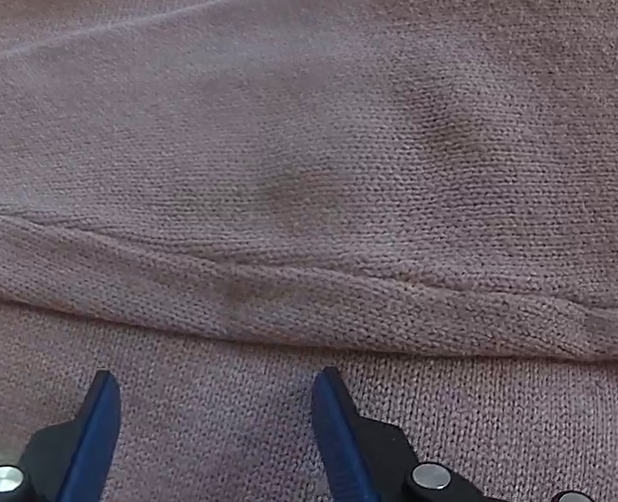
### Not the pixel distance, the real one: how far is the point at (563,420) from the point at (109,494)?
12.1 cm

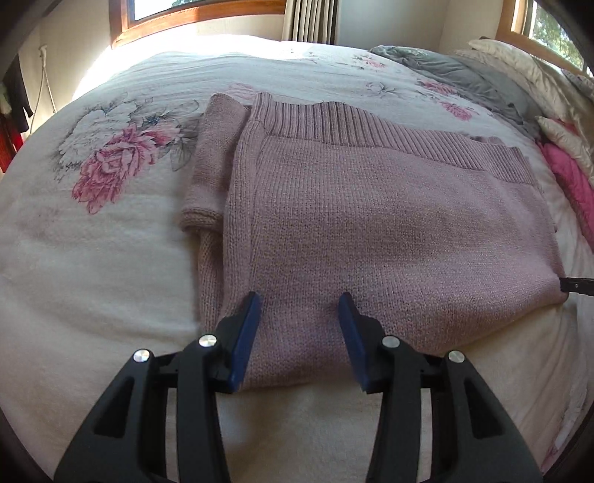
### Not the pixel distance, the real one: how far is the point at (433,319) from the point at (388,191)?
10.4 cm

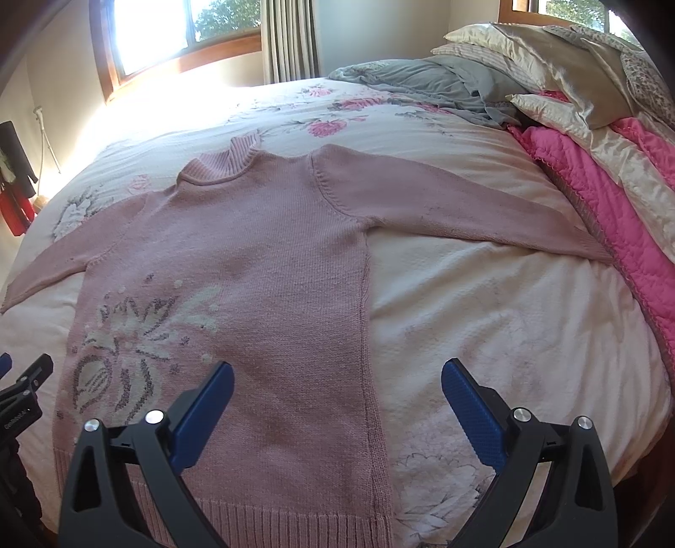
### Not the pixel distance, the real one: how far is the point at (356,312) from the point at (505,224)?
26.5 cm

